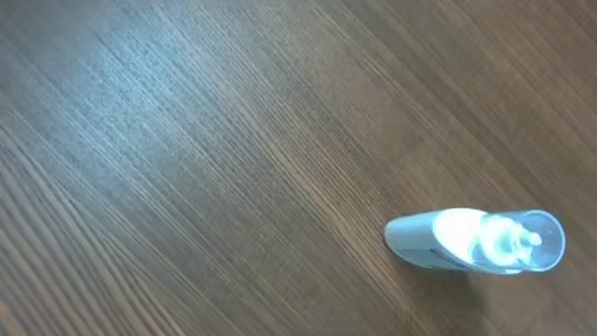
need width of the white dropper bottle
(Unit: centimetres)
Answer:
Somewhere near 3.3 centimetres.
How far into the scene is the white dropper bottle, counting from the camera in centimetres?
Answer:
Somewhere near 28.2 centimetres.
